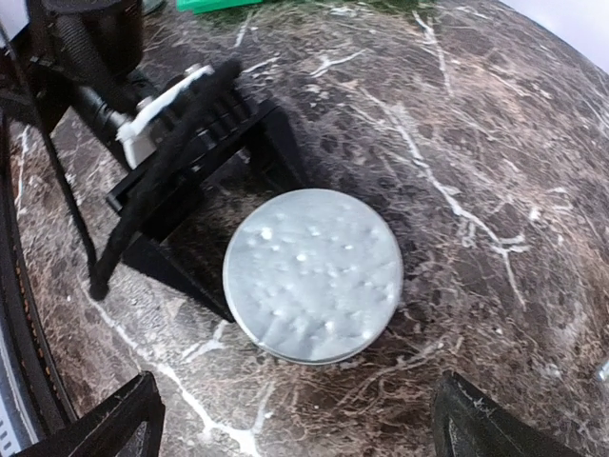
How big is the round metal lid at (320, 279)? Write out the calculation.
Actual size ≈ 8.3 cm
Opposite edges: (233, 236), (391, 315)
Apparent size = sqrt((391 - 233)^2 + (315 - 236)^2) = 177 px
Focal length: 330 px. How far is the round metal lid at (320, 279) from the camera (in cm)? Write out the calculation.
Distance from the camera = focal length * actual size / apparent size = 330 * 8.3 / 177 = 15.5 cm
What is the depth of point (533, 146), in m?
0.237
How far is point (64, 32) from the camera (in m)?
0.113
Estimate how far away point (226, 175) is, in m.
0.256
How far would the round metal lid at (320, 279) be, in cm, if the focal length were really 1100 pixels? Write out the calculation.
Distance from the camera = focal length * actual size / apparent size = 1100 * 8.3 / 177 = 51.6 cm
